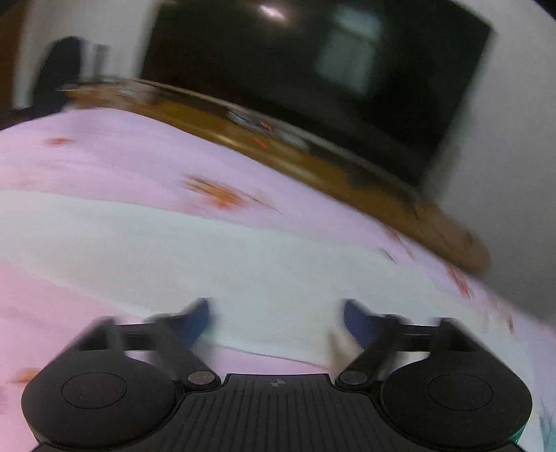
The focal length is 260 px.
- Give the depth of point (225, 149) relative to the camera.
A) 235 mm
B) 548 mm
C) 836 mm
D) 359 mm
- D
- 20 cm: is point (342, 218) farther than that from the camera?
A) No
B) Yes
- B
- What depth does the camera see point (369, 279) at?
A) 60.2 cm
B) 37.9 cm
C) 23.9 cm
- C
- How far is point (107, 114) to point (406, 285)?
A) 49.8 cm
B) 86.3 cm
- A
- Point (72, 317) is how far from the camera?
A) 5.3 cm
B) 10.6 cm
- B
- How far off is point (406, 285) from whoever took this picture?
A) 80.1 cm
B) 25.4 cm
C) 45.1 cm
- B
